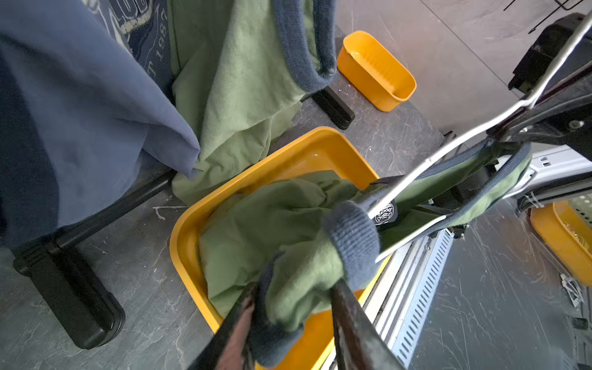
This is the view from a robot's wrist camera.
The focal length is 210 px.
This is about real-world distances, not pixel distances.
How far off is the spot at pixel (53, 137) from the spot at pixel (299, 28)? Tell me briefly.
Roughly 12.7 cm in a straight line.

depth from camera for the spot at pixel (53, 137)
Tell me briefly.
8.6 cm, roughly.

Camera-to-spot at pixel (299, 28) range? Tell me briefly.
Somewhere near 12.1 cm.

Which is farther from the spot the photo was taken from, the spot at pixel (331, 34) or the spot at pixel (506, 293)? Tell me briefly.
The spot at pixel (506, 293) is farther.

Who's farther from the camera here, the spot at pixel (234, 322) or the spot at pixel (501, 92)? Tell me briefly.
The spot at pixel (501, 92) lies farther out.

